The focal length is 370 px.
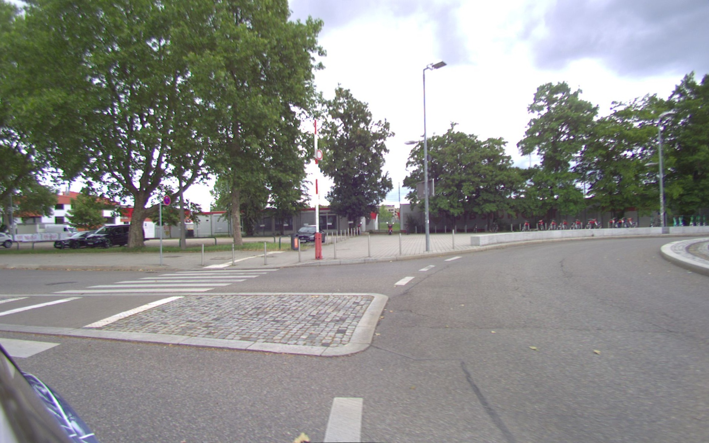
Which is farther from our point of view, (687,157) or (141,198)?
(687,157)

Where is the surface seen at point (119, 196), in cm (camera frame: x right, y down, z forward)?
(-1652, -164, 2646)

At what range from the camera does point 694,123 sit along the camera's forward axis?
110 ft

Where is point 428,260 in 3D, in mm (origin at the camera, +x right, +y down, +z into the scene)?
(3419, 1680, 15747)

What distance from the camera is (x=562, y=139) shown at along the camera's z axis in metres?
39.6

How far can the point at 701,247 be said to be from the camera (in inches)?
530

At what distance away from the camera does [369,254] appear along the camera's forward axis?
18.9m

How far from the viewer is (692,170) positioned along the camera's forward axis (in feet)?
120

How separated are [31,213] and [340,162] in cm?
4870

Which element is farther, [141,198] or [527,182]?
[527,182]

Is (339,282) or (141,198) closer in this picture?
(339,282)

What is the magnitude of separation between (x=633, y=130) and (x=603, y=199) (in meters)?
6.72

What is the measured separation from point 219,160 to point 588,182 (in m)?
37.9

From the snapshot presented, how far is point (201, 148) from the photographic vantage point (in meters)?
20.6

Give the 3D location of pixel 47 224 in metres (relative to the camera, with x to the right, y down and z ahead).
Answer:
(-56.89, 0.73, 69.44)

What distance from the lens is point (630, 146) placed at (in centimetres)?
3390

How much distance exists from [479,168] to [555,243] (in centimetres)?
1519

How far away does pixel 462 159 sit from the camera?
36939mm

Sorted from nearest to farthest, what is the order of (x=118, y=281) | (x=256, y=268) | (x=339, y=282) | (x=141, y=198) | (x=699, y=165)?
(x=339, y=282), (x=118, y=281), (x=256, y=268), (x=141, y=198), (x=699, y=165)

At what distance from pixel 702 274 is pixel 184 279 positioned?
14.7 m

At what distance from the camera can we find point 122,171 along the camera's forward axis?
25.9 meters

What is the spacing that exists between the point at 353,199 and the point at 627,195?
2629 cm

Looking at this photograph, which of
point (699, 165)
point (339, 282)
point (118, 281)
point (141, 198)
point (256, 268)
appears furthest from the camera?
point (699, 165)
